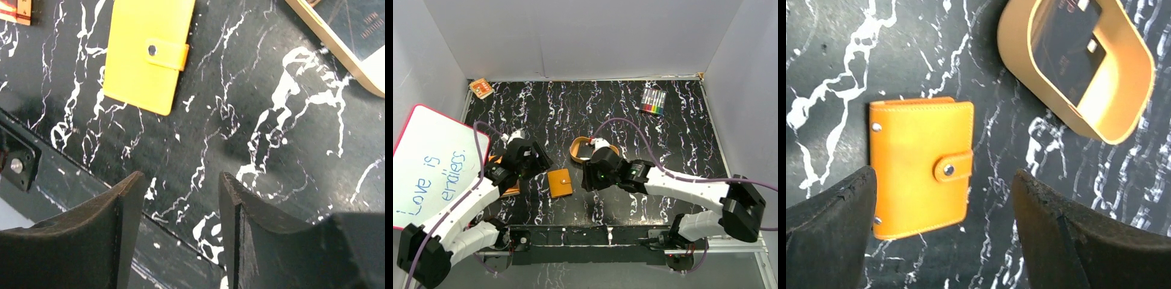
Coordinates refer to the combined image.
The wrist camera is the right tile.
Projected onto the approach axis, the distance from the fingertips to the tray near (1016, 18) comes to 14 centimeters.
The TCP must translate sideways to align with the tray near (1016, 18), by 5 centimeters right.
From the end effector fingertips to the snapped-shut holder near (914, 169) it is 9 centimeters.
